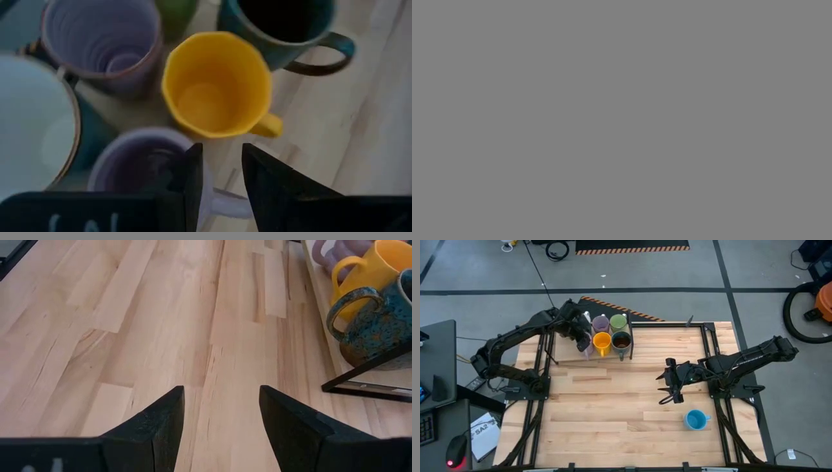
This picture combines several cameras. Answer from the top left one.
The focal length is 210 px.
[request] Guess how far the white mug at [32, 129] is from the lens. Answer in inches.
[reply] 4.5 in or so.
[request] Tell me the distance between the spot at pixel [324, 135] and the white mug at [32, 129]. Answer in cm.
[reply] They're about 35.3 cm apart.
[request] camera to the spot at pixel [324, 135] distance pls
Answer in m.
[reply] The spot at pixel [324, 135] sits about 0.326 m away.
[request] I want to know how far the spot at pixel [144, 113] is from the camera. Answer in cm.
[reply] Roughly 28.6 cm from the viewpoint.
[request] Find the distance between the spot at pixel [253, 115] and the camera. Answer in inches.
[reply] Somewhere near 6.8 in.
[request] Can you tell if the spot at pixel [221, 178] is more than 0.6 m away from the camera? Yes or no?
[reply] No
